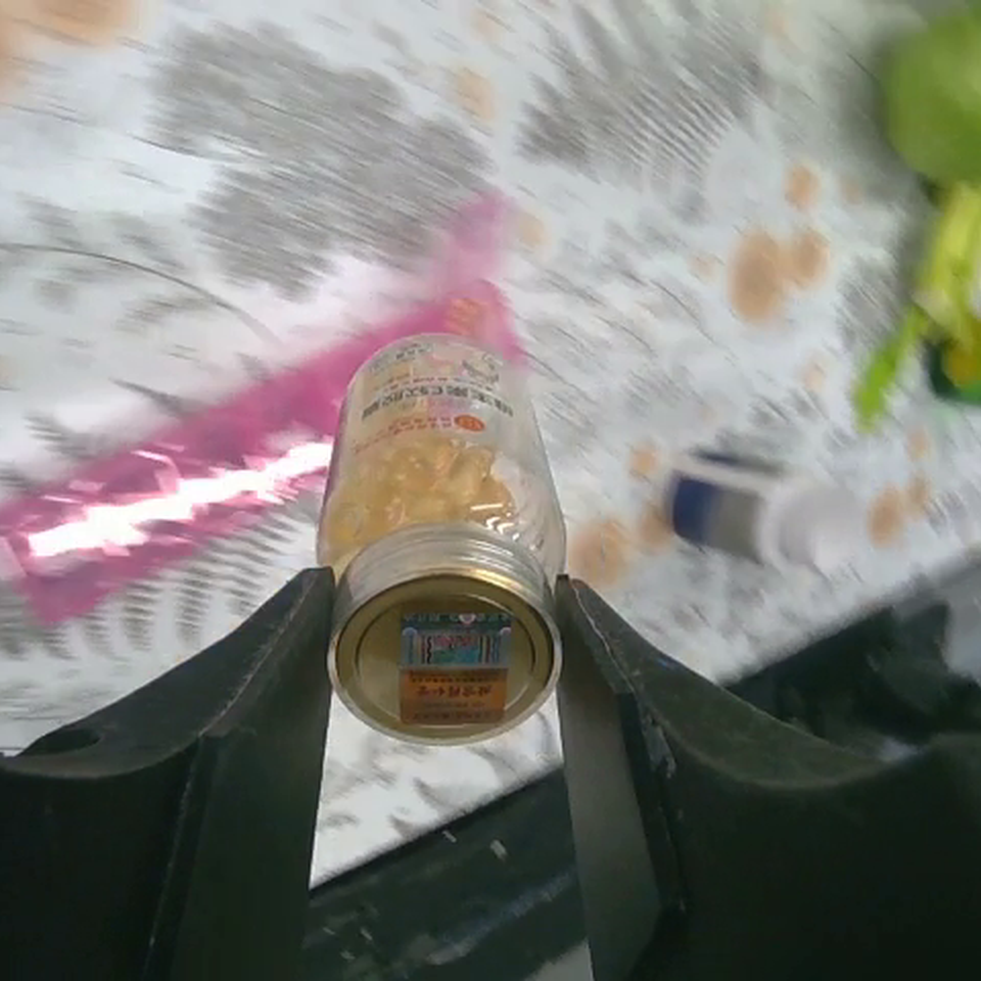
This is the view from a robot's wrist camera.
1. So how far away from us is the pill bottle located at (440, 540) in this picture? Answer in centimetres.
approx. 13.3 cm
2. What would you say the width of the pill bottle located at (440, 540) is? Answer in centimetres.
approx. 4.7 cm
